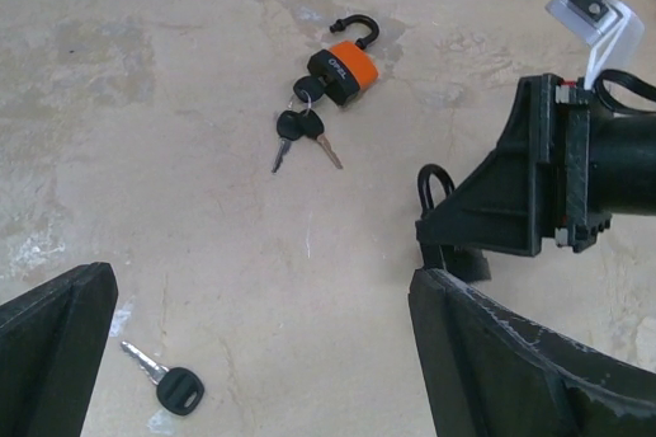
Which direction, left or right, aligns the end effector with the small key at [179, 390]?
Left

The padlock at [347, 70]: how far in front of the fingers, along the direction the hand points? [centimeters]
About 28.1 centimeters

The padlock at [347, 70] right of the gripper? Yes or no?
Yes

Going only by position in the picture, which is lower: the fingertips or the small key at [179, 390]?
The small key at [179, 390]

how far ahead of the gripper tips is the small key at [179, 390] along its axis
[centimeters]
About 5.5 centimeters

